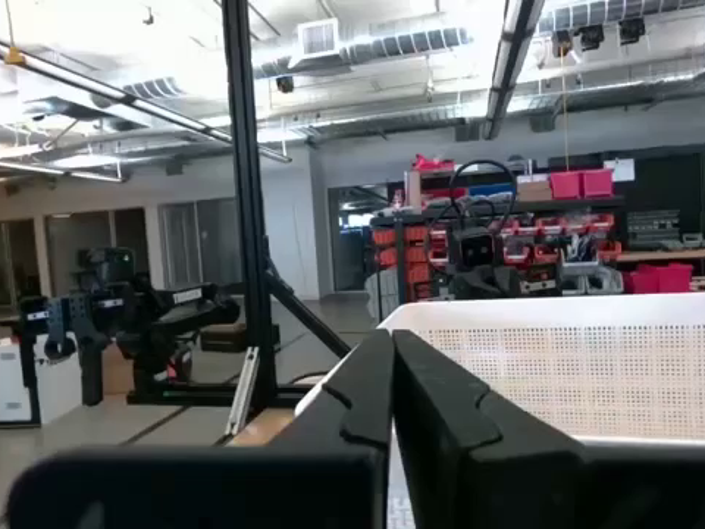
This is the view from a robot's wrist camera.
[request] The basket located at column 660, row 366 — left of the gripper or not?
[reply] No
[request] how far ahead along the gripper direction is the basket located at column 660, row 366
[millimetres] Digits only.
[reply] 237
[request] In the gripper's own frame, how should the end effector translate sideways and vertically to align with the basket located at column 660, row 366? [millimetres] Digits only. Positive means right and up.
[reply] (250, -156)
